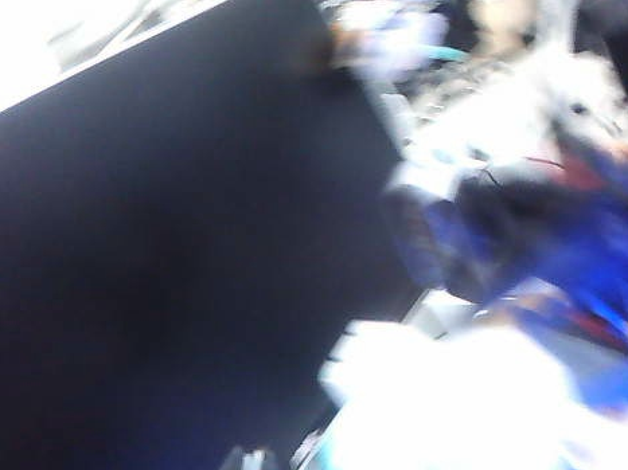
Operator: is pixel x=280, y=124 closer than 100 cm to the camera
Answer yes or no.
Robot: Yes.
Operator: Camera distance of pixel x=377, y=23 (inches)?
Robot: 19.2 in.
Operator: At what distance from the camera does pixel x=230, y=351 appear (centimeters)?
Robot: 42.7 cm.
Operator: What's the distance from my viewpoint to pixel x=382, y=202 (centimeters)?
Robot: 53.6 cm.
